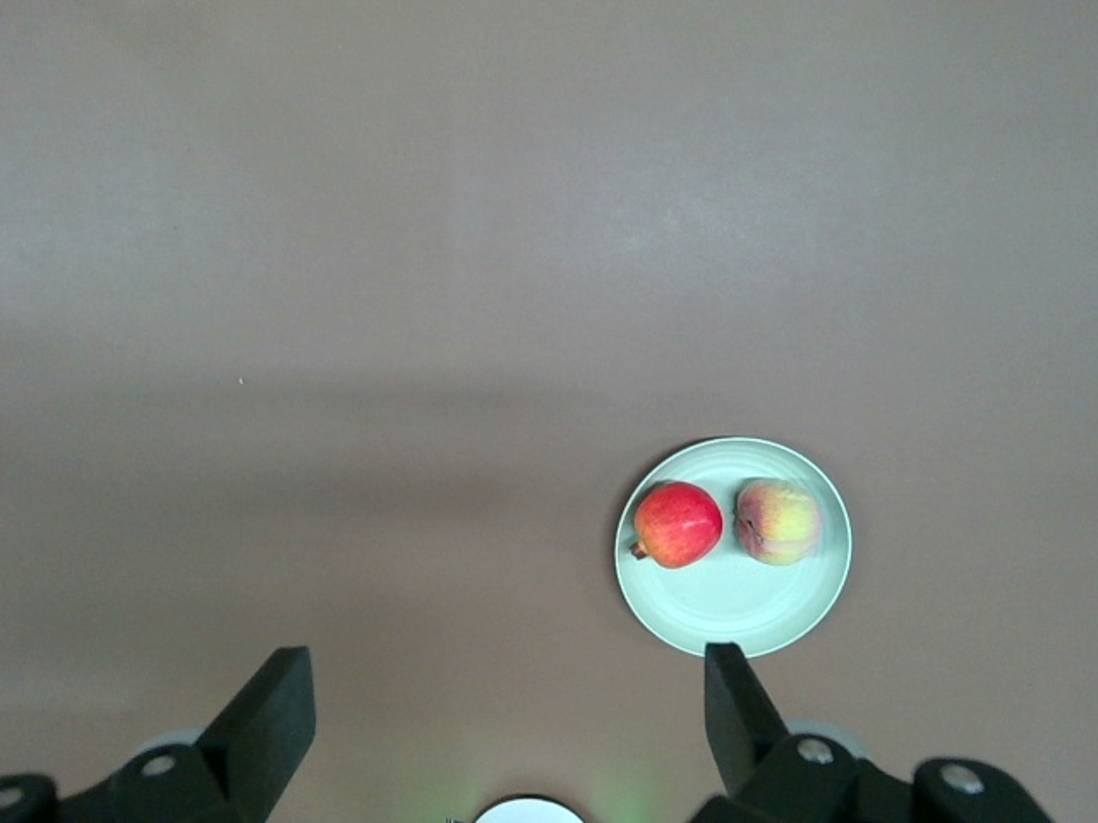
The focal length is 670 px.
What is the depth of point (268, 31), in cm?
57.6
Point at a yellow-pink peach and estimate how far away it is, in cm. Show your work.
Position in the image: (778, 520)
Edge pixels: (735, 522), (822, 522)
Size in pixels = 822 - 735 = 87 px
Actual size ≈ 7.5 cm
Depth = focal length · actual size / size in pixels = 670 · 7.5 / 87 = 57.8 cm
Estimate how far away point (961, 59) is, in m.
0.556
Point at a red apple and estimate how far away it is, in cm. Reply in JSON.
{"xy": [678, 523], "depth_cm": 55.8}
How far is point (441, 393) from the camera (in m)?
0.632
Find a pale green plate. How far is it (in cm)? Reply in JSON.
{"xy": [738, 609], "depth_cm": 65.3}
